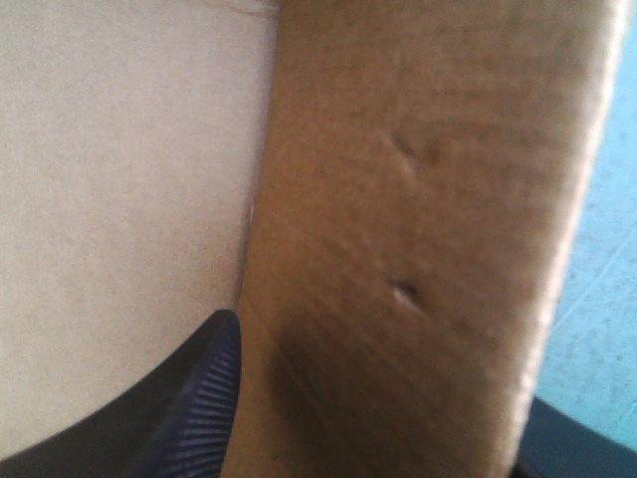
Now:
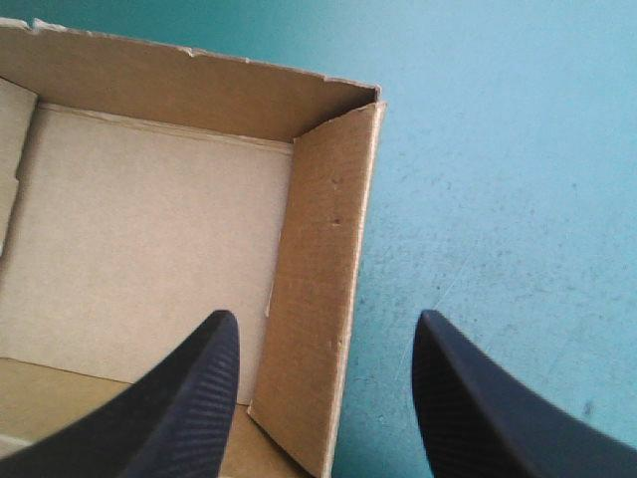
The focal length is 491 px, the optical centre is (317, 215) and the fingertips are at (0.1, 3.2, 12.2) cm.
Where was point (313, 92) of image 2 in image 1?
out of view
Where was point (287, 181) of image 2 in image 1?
[262, 68]
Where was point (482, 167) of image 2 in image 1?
out of view
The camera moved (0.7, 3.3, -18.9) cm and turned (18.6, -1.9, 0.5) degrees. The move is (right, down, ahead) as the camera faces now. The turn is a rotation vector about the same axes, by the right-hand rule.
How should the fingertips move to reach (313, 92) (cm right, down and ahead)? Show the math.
Same point in image 1: out of view, so can't triangulate
Estimated depth ≈ 25.3 cm
Right of the camera = (x - centre x) × depth / focal length = (313 - 317) × 25.3 / 491 = -0.2 cm
Down from the camera = (y - centre y) × depth / focal length = (92 - 215) × 25.3 / 491 = -6.3 cm
Offset = (right, down, depth) - fingertips = (-0.2, -6.3, 25.3) - (0.1, 3.2, 12.2) = (-0.3, -9.5, 13.1) cm
Between the fingers? no
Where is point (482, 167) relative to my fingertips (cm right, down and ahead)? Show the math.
Same point in image 1: out of view, so can't triangulate
Estimated depth ≈ 34.0 cm
Right of the camera = (x - centre x) × depth / focal length = (482 - 317) × 34.0 / 491 = 11.4 cm
Down from the camera = (y - centre y) × depth / focal length = (167 - 215) × 34.0 / 491 = -3.3 cm
Offset = (right, down, depth) - fingertips = (11.4, -3.3, 34.0) - (0.1, 3.2, 12.2) = (11.3, -6.5, 21.8) cm
Between the fingers? no
